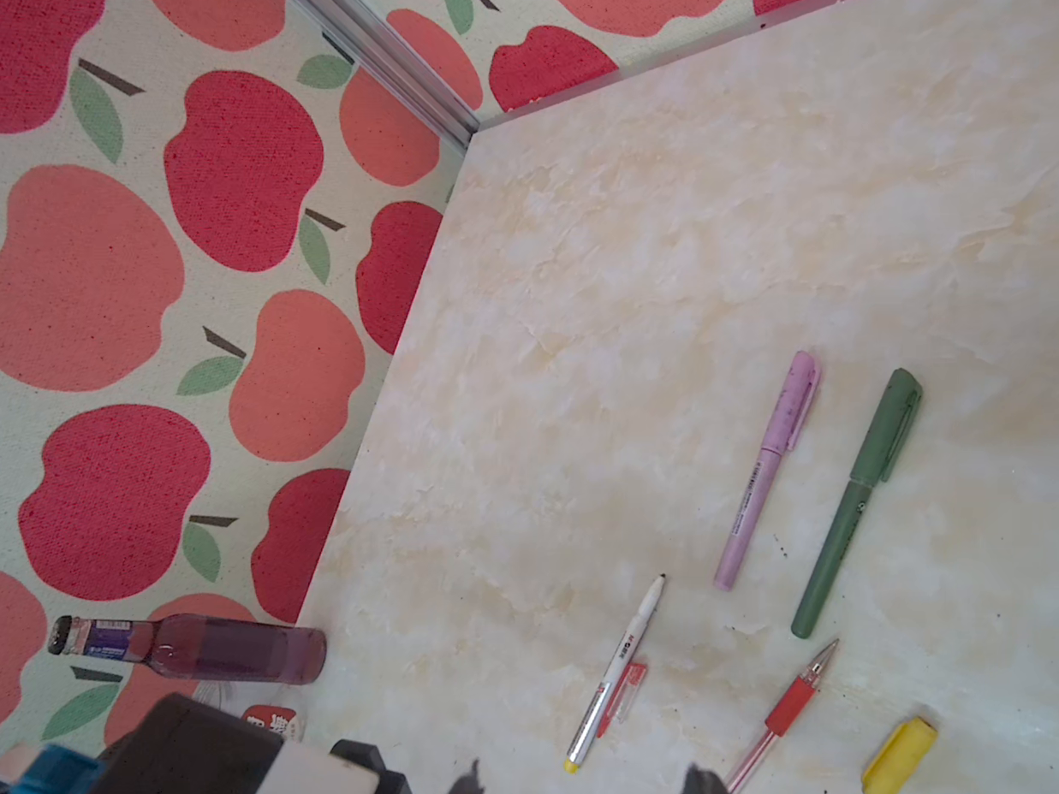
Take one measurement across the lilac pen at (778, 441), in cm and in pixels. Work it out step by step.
Actual span ≈ 13.6 cm
Edge pixels: (724, 589), (811, 355)
Apparent span = √((811 − 724)² + (589 − 355)²) = 250 px
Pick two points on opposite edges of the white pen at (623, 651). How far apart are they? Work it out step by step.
Actual span ≈ 13.0 cm
Edge pixels: (568, 771), (659, 576)
Apparent span = √((659 − 568)² + (771 − 576)²) = 215 px
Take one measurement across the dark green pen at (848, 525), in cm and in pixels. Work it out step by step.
Actual span ≈ 13.7 cm
Edge pixels: (801, 638), (911, 375)
Apparent span = √((911 − 801)² + (638 − 375)²) = 285 px
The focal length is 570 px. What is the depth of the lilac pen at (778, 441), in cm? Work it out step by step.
Distance = focal length × actual span ÷ apparent span = 570 × 13.6 ÷ 250 = 31.0 cm
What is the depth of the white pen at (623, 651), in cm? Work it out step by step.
Distance = focal length × actual span ÷ apparent span = 570 × 13.0 ÷ 215 = 34.5 cm
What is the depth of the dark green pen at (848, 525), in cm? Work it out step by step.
Distance = focal length × actual span ÷ apparent span = 570 × 13.7 ÷ 285 = 27.4 cm
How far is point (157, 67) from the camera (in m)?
0.535
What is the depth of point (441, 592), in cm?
50.1
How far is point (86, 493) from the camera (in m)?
0.545
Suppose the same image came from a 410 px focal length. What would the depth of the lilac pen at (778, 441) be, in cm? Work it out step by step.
Distance = focal length × actual span ÷ apparent span = 410 × 13.6 ÷ 250 = 22.3 cm
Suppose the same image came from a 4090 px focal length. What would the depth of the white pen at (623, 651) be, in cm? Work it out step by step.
Distance = focal length × actual span ÷ apparent span = 4090 × 13.0 ÷ 215 = 247.3 cm
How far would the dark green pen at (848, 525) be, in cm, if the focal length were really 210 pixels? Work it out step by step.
Distance = focal length × actual span ÷ apparent span = 210 × 13.7 ÷ 285 = 10.1 cm
